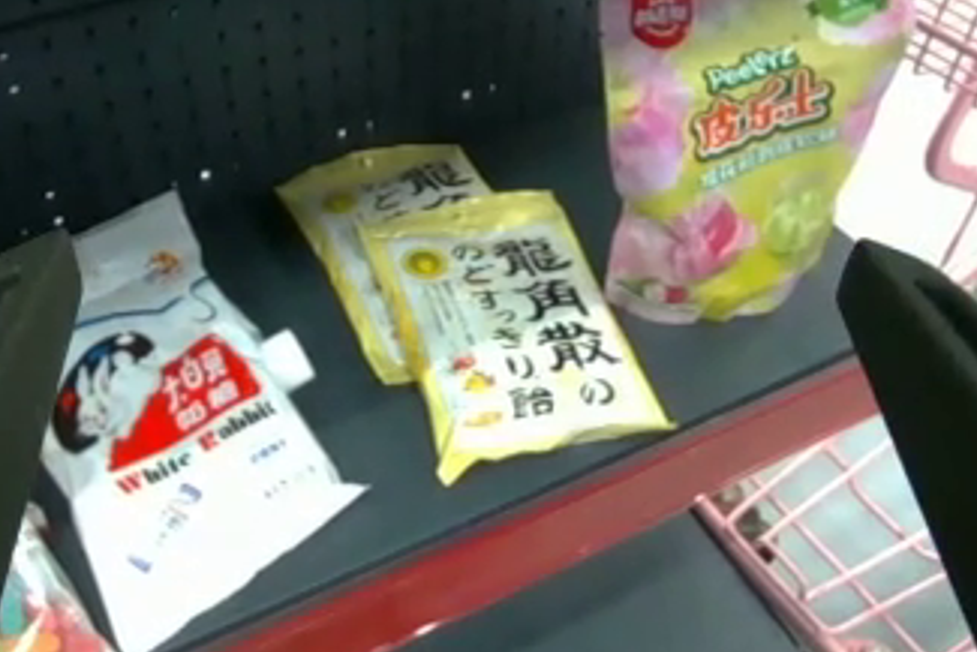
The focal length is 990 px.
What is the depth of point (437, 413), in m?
0.527
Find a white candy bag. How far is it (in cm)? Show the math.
Position in the image: (190, 467)
Edges: (57, 480), (263, 349)
Size in pixels = sqrt((263 - 57)**2 + (480 - 349)**2) = 244 px
True size ~ 12.1 cm
Depth = focal length * true size / size in pixels = 990 * 12.1 / 244 = 49.1 cm
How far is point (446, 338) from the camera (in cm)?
54.8
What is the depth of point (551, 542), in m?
0.527
